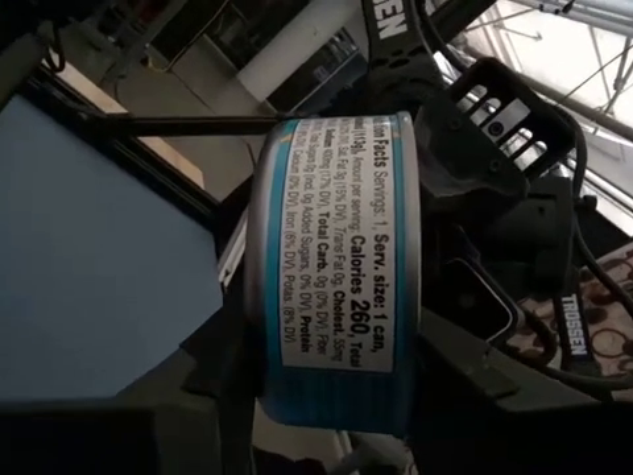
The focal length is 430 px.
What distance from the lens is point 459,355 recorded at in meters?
0.074

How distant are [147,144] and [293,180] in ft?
1.977

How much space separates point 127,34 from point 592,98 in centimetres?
387.2

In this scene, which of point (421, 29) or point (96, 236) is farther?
point (96, 236)

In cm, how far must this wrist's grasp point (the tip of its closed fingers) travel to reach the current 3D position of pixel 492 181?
11.8

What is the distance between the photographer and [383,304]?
8.0 centimetres

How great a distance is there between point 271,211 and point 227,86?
4.789m

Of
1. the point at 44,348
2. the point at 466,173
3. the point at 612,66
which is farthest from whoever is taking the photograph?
the point at 612,66

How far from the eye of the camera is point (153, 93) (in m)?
3.265

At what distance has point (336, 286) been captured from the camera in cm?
8.2

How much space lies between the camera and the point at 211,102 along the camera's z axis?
4.155 metres

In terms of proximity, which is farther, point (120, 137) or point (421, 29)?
point (120, 137)

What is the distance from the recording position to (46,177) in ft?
1.370

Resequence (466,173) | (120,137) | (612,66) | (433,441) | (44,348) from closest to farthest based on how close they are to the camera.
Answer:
(433,441), (466,173), (44,348), (120,137), (612,66)

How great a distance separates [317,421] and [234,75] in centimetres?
505.3

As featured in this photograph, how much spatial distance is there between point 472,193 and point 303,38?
4774 millimetres

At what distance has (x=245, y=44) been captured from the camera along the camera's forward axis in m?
4.616

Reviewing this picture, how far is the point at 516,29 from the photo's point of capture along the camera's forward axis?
4.164 m

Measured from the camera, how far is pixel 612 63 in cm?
362.2

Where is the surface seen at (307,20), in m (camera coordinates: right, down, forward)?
(-0.097, -2.256, 4.443)

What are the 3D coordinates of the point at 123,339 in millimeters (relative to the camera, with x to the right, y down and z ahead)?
(-171, 90, 365)

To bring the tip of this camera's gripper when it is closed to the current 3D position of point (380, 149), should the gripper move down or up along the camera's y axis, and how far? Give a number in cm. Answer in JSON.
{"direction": "up", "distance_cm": 3.8}

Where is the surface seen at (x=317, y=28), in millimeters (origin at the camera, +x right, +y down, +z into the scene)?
(-1, -2172, 4447)

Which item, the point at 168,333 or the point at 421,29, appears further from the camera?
the point at 168,333

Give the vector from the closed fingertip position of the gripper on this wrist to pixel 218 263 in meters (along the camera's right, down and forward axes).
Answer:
(-0.145, 0.017, 0.496)

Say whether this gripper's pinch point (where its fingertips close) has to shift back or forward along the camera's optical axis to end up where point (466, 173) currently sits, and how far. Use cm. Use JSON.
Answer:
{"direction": "forward", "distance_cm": 8.1}

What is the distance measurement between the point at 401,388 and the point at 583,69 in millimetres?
4651
